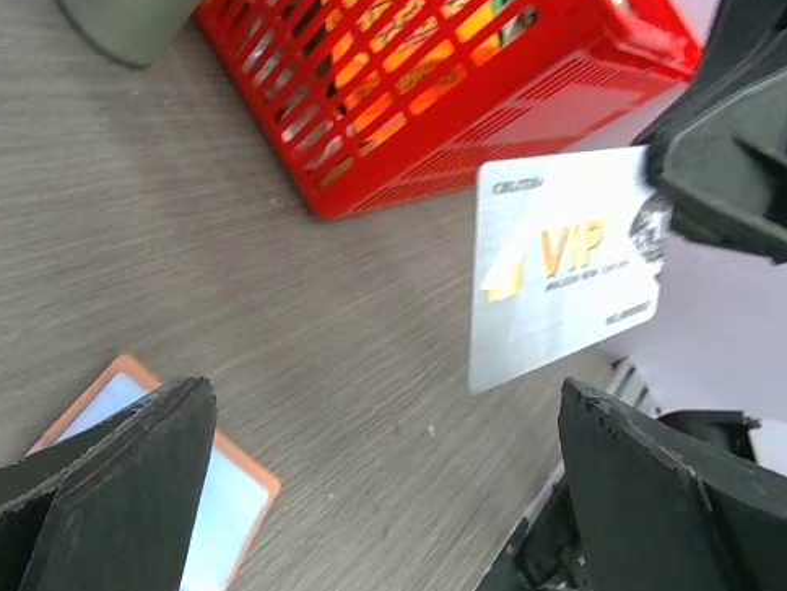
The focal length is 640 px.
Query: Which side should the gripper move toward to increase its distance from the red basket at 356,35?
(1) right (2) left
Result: 1
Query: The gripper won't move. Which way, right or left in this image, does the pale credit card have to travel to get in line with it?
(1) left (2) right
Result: 1
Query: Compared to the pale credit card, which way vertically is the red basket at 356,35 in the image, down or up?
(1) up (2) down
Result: 1
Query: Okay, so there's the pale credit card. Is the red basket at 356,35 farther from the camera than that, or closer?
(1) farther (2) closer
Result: 1
